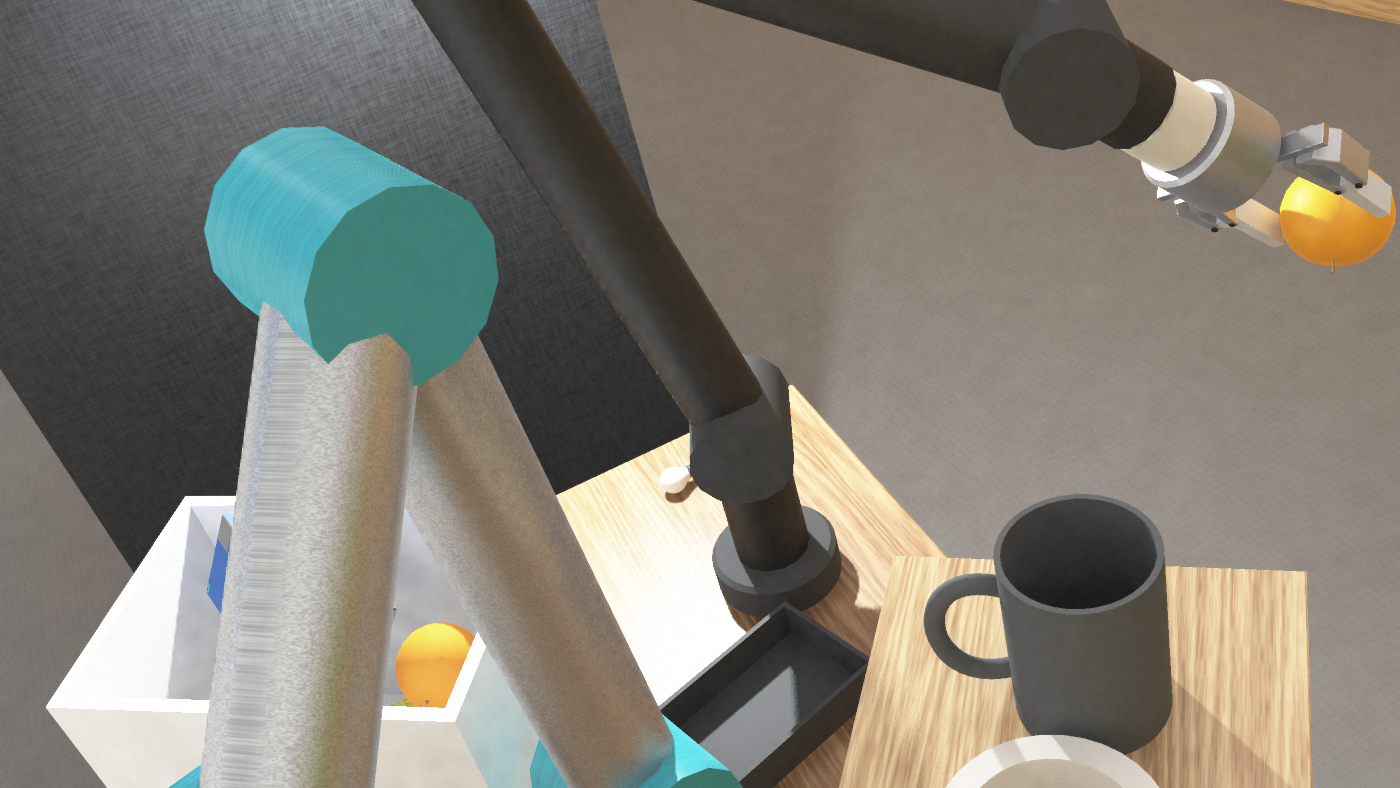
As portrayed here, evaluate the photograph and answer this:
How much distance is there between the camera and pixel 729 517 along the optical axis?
3.906ft

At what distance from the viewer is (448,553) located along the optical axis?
0.73 meters

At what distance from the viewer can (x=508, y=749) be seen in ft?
3.21

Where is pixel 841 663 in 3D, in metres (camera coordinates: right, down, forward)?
(0.108, 0.206, 1.156)

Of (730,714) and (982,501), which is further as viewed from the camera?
(982,501)

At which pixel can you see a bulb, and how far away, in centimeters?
(675,478), 134.5 centimeters

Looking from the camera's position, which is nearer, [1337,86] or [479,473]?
[479,473]

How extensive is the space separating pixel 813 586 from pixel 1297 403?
4.863 ft

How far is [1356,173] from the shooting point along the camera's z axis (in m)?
0.96

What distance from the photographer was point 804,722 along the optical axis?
1087 mm

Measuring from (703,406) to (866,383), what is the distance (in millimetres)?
1609

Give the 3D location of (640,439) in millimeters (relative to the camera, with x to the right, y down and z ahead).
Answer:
(-73, 56, 1870)

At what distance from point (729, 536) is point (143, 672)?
0.46 meters

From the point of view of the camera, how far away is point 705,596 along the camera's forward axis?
49.31 inches

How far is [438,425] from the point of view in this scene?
67.8cm

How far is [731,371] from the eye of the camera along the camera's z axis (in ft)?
3.60

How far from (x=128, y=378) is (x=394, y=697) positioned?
1.754ft

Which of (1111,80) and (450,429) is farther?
(1111,80)
